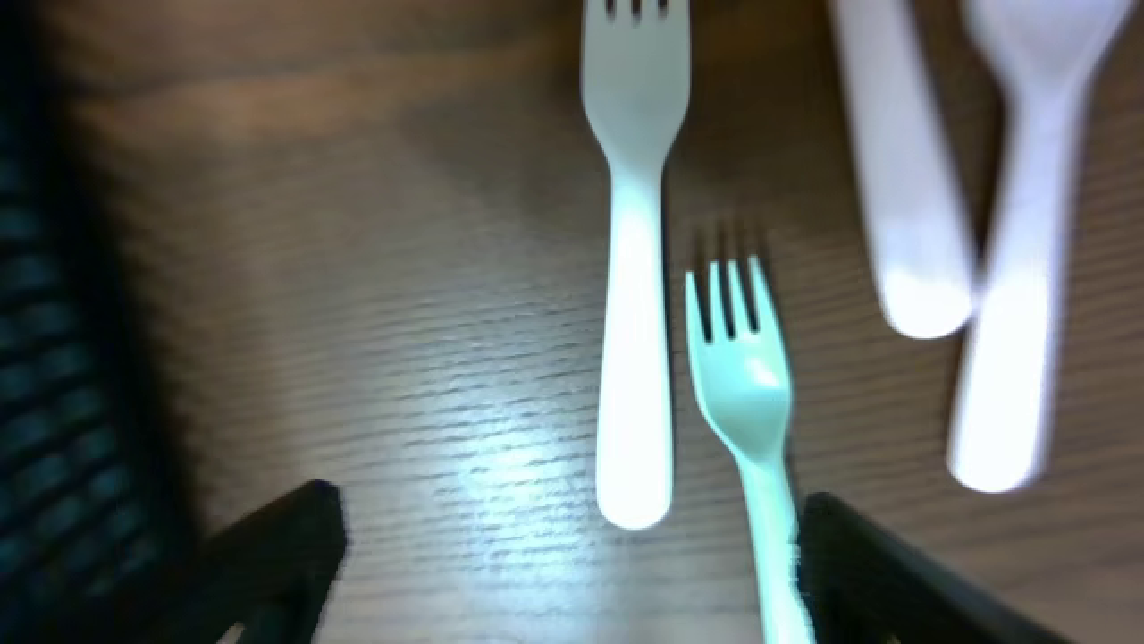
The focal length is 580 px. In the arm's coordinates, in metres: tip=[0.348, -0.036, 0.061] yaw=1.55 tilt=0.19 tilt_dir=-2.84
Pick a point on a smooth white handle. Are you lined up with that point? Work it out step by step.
Smooth white handle: at (633, 432)
Spot straight below the gripper: (583, 378)
Gap right in the picture ≈ 0.014 m
Gap up in the picture ≈ -0.016 m
Picture right, in the arm's axes = (cos(yaw), sin(yaw)) = (cos(1.55), sin(1.55)) = (0.021, 1.000)
Picture up, in the arm's axes = (-sin(yaw), cos(yaw)) = (-1.000, 0.021)
Move = gap right × picture right + gap up × picture up = 0.014 × (0.021, 1.000) + (-0.016) × (-1.000, 0.021) = (0.016, 0.014) m
Target = tip + move = (0.348, -0.036) + (0.016, 0.014) = (0.364, -0.022) m
Distance to move = √(0.016² + 0.014²) = 0.021 m
Lined up (within 0.02 m)? 0.021 ≥ 0.02, so no
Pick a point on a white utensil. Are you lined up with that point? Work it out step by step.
White utensil: at (919, 238)
Spot straight below the gripper: (583, 378)
Gap right in the picture ≈ 0.084 m
Gap up in the picture ≈ 0.042 m
Picture right, in the arm's axes = (cos(yaw), sin(yaw)) = (cos(1.55), sin(1.55)) = (0.021, 1.000)
Picture up, in the arm's axes = (-sin(yaw), cos(yaw)) = (-1.000, 0.021)
Move = gap right × picture right + gap up × picture up = 0.084 × (0.021, 1.000) + 0.042 × (-1.000, 0.021) = (-0.040, 0.085) m
Target = tip + move = (0.348, -0.036) + (-0.040, 0.085) = (0.308, 0.049) m
Distance to move = √((-0.040)² + 0.085²) = 0.094 m
Lined up (within 0.02 m)? 0.094 ≥ 0.02, so no
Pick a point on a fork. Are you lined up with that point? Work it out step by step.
Fork: at (637, 33)
Spot straight below the gripper: (583, 378)
Gap right in the picture ≈ 0.011 m
Gap up in the picture ≈ 0.090 m
Picture right, in the arm's axes = (cos(yaw), sin(yaw)) = (cos(1.55), sin(1.55)) = (0.021, 1.000)
Picture up, in the arm's axes = (-sin(yaw), cos(yaw)) = (-1.000, 0.021)
Move = gap right × picture right + gap up × picture up = 0.011 × (0.021, 1.000) + 0.090 × (-1.000, 0.021) = (-0.090, 0.013) m
Target = tip + move = (0.348, -0.036) + (-0.090, 0.013) = (0.258, -0.023) m
Distance to move = √((-0.090)² + 0.013²) = 0.091 m
Lined up (within 0.02 m)? 0.091 ≥ 0.02, so no
